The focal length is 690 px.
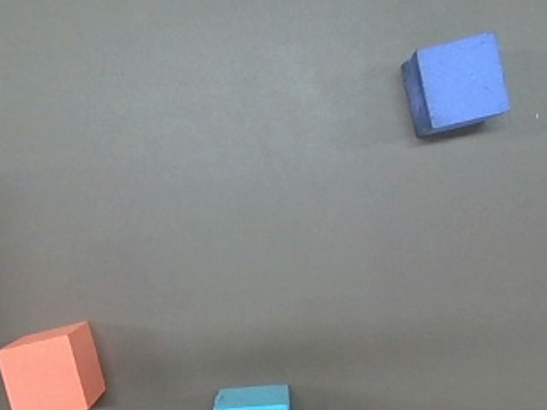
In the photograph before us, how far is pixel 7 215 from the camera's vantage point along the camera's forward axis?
0.577m

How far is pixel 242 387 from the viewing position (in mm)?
576

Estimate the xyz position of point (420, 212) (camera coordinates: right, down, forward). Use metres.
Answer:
(0.121, 0.007, 0.576)

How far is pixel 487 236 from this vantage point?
1.890ft

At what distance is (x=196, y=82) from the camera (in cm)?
57.5

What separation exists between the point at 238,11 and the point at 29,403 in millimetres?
353

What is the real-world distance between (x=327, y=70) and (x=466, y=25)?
116 millimetres

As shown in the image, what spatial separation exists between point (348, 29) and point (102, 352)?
338mm

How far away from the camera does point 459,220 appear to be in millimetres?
576

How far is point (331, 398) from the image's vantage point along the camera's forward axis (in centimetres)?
57.8

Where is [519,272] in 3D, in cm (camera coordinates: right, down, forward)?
(20.6, 5.7, 57.7)

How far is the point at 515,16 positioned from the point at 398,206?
17.7 centimetres

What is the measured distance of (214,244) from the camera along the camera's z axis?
1.893ft

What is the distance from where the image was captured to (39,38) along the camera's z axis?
0.575 metres

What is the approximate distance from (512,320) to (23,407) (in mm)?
405

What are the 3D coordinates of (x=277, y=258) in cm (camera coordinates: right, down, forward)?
(0.4, 4.5, 57.7)

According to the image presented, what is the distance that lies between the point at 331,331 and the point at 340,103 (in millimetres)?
188

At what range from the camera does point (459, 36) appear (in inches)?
22.62
